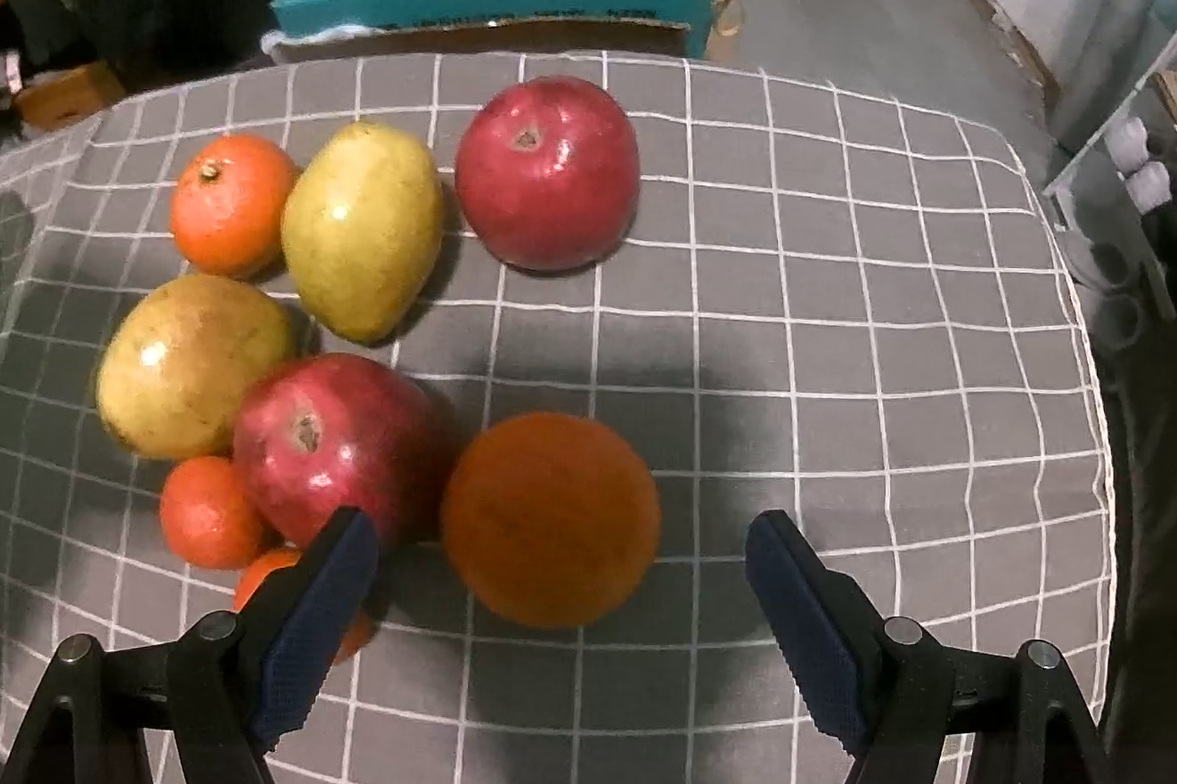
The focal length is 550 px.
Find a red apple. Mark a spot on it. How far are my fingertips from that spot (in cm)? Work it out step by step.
Where the fingertips would meet: at (564, 525), depth ≈ 12.9 cm
Red apple: at (546, 165), depth ≈ 17.4 cm
Ahead = object depth - fingertip depth = 17.4 - 12.9 = 4.5 cm
Right of the fingertips ≈ -0.6 cm
Down from the fingertips ≈ -10.6 cm
Distance = √(ahead² + right² + down²) = √(4.5² + (-0.6)² + (-10.6)²) = 11.5 cm
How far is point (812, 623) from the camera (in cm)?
7.9
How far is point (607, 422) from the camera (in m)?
0.21
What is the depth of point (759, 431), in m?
0.20
